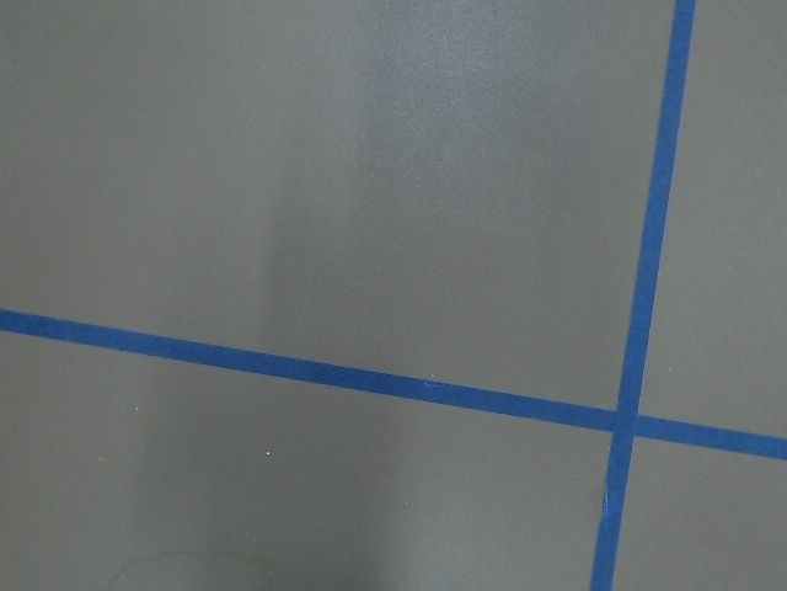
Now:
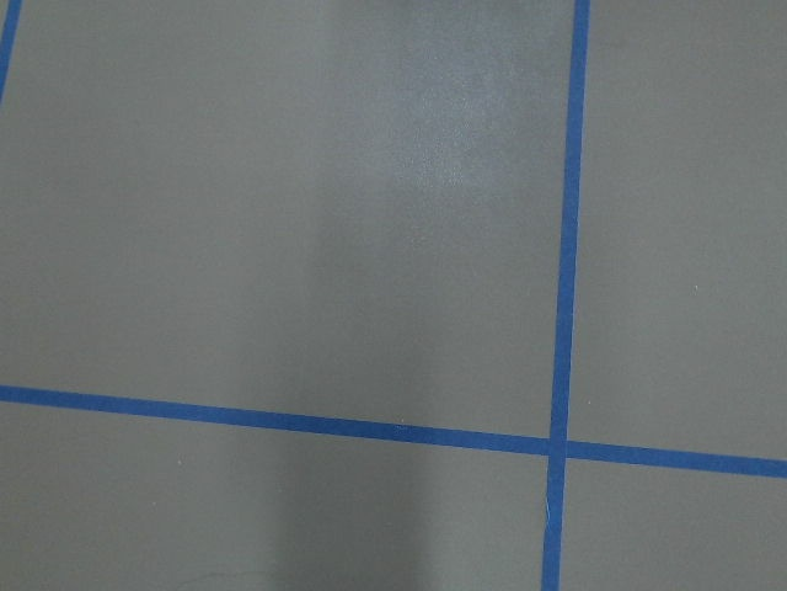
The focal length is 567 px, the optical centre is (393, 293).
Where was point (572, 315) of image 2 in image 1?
[659, 258]
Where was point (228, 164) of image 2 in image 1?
[221, 18]
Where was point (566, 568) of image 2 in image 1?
[621, 569]
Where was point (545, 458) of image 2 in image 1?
[609, 435]
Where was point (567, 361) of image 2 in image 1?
[647, 315]
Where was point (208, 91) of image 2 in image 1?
out of view
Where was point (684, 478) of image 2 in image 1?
[776, 470]
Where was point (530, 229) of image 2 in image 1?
[616, 142]
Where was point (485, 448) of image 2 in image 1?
[533, 417]
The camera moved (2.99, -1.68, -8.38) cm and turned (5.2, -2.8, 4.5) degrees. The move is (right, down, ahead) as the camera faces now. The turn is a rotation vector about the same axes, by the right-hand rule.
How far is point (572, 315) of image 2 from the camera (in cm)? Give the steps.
Match in image 1: (659, 258)
Lens distortion: small
Corrected for the turn = (659, 258) rotated by (-5.2, 2.8, -4.5) degrees = (691, 287)
Shift in x = 691 - 572 = 119 px
Pixels from centre = 691 - 393 = 298 px
Depth = (focal length * move right - pixels from centre * move ahead) / shift = (567 * 2.99 - 298 * (-8.38)) / 119 = (1695.33 - (-2497.24)) / 119 = 4192.57 / 119 = 35.2 cm
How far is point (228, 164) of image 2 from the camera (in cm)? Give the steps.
Match in image 1: (221, 18)
Lens distortion: small
Corrected for the turn = (221, 18) rotated by (-5.2, 2.8, -4.5) degrees = (239, 95)
Shift in y = 95 - 164 = -69 px
Pixels from centre = 95 - 293 = -198 px
Depth = (focal length * move down - pixels from centre * move ahead) / shift = (567 * (-1.68) - (-198) * (-8.38)) / (-69) = (-952.56 - 1659.24) / (-69) = -2611.8 / (-69) = 37.9 cm
